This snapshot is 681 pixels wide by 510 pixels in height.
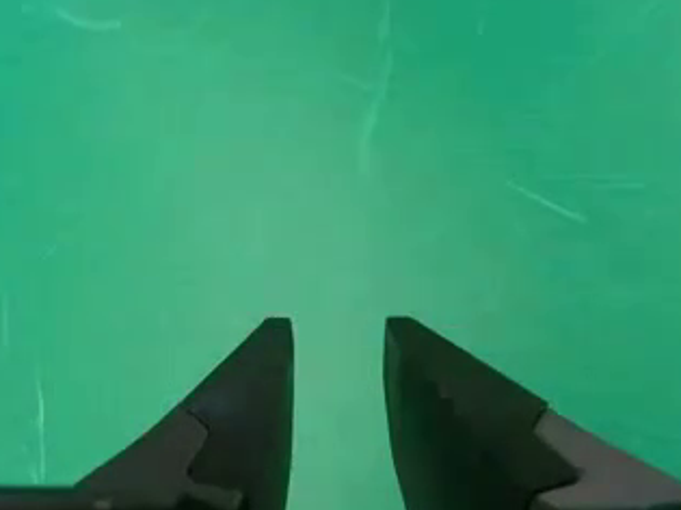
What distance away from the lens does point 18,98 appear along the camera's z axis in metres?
0.239

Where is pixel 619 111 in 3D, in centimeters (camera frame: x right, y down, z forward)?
(7.3, -3.8, 19.1)

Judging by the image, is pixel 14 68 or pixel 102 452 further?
pixel 14 68

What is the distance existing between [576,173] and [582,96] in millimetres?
23

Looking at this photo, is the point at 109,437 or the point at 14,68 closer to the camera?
the point at 109,437

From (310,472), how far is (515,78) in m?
0.120

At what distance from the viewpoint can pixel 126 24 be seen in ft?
0.777

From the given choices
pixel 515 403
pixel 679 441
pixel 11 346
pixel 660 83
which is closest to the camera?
pixel 515 403

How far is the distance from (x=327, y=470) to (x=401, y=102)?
104 mm

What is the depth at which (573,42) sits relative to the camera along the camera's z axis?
19.9 centimetres

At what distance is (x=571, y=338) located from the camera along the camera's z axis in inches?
7.00

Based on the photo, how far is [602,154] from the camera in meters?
0.188

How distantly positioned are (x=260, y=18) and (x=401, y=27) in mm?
47

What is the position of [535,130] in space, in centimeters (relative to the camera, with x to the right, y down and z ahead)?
(5.2, -3.4, 19.4)

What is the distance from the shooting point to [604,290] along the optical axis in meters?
0.179

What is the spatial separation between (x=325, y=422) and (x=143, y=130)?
0.362 ft

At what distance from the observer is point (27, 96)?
0.238 m

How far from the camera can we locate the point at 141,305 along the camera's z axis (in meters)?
0.205

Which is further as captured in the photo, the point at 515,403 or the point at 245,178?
the point at 245,178

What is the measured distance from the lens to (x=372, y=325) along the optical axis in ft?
0.620

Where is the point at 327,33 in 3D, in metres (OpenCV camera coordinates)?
(-0.004, -0.069, 0.217)

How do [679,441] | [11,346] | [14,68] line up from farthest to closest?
1. [14,68]
2. [11,346]
3. [679,441]

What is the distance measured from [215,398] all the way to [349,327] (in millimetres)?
115
